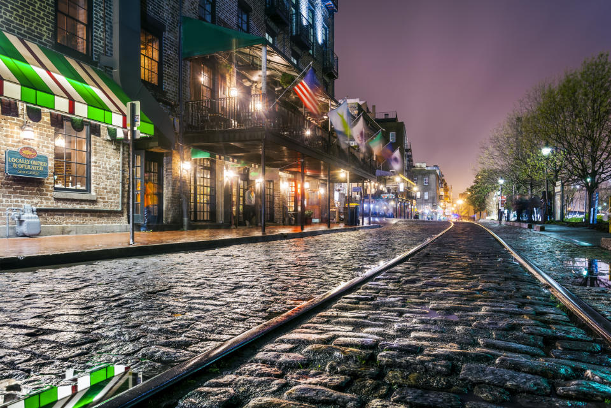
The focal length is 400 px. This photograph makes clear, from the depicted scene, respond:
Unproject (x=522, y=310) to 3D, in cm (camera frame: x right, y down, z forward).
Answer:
(200, 98, 366)

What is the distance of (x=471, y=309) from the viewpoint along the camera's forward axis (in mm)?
3680

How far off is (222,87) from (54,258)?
41.6 ft

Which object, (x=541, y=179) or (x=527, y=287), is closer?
(x=527, y=287)

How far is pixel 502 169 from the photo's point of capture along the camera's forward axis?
37969mm

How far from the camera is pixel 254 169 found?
750 inches

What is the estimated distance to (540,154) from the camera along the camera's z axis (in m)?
28.7

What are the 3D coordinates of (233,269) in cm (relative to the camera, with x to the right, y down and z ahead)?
(-115, 105, 632)

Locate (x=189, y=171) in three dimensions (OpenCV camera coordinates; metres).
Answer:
(-4.57, -1.29, 15.59)

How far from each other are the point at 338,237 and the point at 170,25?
33.4 feet

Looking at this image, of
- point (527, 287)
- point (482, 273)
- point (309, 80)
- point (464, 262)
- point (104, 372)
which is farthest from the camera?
point (309, 80)

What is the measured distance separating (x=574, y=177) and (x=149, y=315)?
1422 inches

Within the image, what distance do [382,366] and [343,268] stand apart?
4.21m

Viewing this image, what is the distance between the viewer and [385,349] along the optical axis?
2605 millimetres

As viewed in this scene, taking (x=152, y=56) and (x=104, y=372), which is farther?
(x=152, y=56)

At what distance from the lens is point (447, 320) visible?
329 cm

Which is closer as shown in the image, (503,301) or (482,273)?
(503,301)

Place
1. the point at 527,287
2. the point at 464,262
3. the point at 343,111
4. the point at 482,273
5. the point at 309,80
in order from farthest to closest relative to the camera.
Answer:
the point at 343,111
the point at 309,80
the point at 464,262
the point at 482,273
the point at 527,287

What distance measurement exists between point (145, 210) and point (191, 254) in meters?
6.06

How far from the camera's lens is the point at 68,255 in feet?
22.7

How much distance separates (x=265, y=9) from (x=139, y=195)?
1316 centimetres

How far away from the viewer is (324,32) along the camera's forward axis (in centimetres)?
3023

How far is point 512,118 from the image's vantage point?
35656mm
